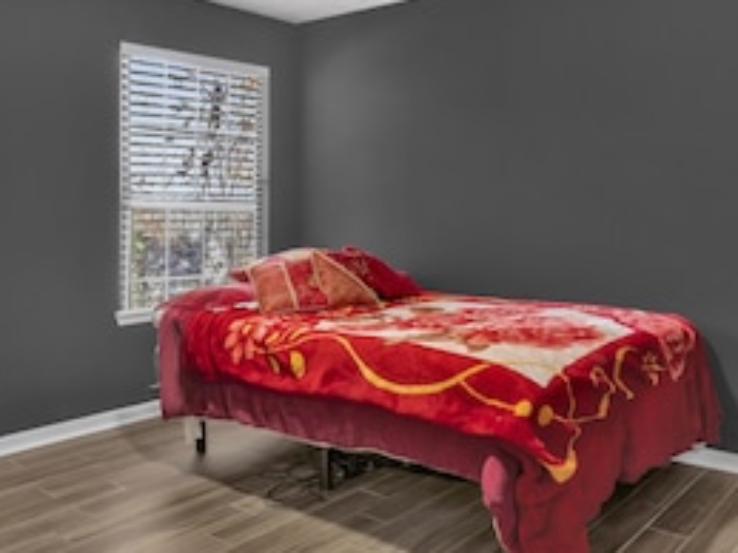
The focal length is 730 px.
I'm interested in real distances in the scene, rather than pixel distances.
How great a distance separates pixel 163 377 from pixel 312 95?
2475 mm

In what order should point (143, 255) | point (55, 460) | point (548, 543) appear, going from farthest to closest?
point (143, 255) > point (55, 460) > point (548, 543)

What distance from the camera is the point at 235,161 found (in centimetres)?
488

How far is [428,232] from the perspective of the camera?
4665 mm

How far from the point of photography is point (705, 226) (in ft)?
11.8

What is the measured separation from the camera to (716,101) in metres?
3.53

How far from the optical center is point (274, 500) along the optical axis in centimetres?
321

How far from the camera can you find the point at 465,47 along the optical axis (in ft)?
14.4

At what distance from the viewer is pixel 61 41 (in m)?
3.84

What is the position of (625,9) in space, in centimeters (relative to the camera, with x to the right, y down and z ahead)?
(135, -142, 376)

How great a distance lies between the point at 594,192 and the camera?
156 inches

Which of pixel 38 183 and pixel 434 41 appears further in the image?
pixel 434 41

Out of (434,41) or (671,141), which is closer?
(671,141)

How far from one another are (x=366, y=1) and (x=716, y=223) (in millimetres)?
2551

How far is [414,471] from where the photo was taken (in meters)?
3.63

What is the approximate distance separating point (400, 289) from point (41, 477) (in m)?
2.06

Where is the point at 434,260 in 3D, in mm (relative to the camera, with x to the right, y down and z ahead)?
(411, -123, 4667)

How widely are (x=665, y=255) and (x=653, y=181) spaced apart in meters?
0.38

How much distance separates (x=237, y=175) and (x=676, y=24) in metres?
2.84

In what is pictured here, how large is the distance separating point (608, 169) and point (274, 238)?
2379mm

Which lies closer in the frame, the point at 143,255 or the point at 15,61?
the point at 15,61

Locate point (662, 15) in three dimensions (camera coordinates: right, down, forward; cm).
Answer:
(150, -135, 365)

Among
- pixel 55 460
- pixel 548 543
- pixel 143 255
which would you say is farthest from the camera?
pixel 143 255
